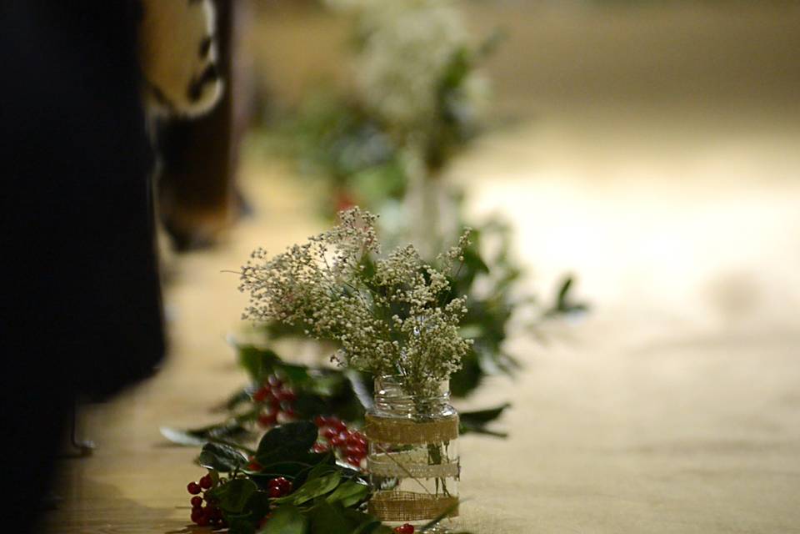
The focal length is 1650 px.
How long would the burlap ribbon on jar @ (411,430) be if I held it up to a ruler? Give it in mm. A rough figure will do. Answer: 64 millimeters
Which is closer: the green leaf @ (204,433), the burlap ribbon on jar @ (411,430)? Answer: the burlap ribbon on jar
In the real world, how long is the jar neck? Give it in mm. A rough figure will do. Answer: 52 millimeters
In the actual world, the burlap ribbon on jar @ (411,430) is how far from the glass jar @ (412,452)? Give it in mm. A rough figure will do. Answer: 16 millimeters
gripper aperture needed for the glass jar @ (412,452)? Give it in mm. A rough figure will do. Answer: 62 millimeters
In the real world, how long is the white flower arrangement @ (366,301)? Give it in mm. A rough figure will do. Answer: 162 millimeters
